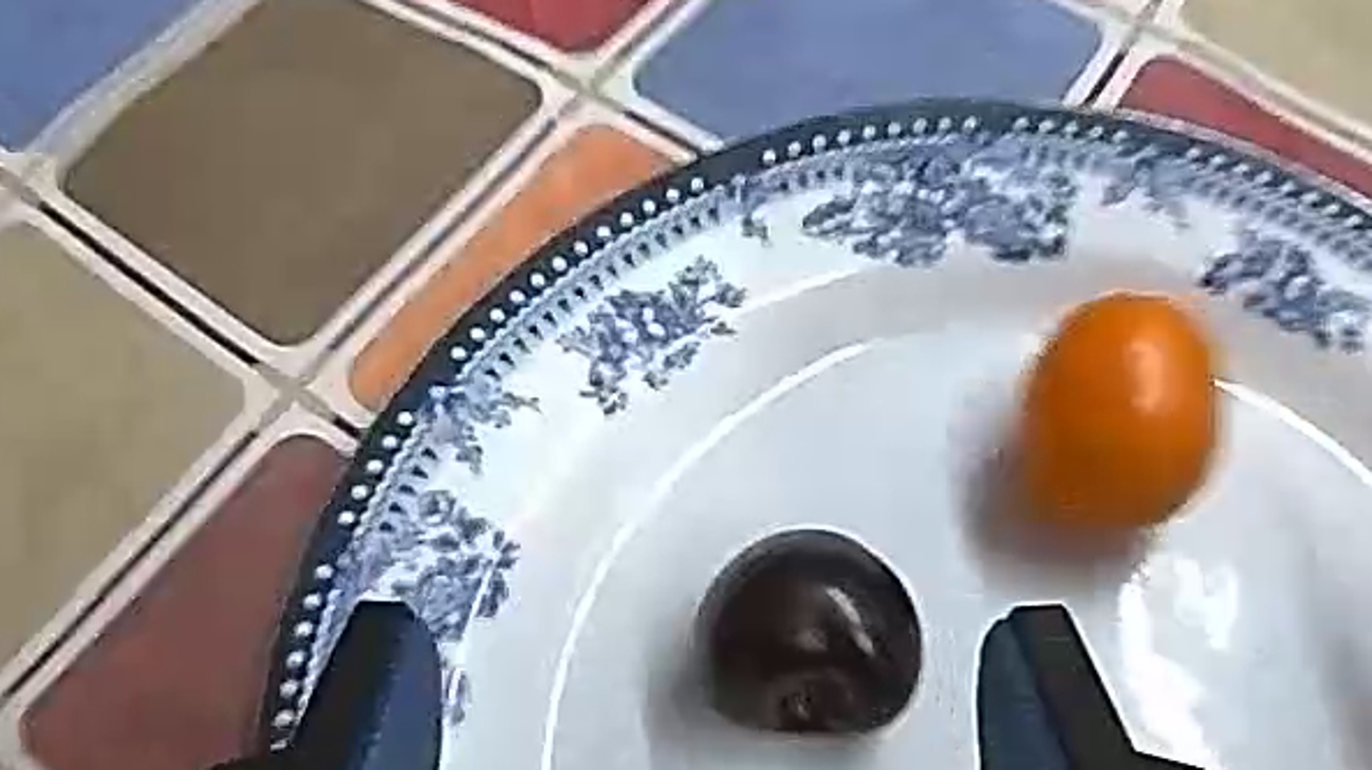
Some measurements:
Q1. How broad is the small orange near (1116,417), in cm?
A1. 3 cm

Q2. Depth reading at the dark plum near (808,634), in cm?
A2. 17 cm

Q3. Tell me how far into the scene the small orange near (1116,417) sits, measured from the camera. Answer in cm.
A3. 18 cm

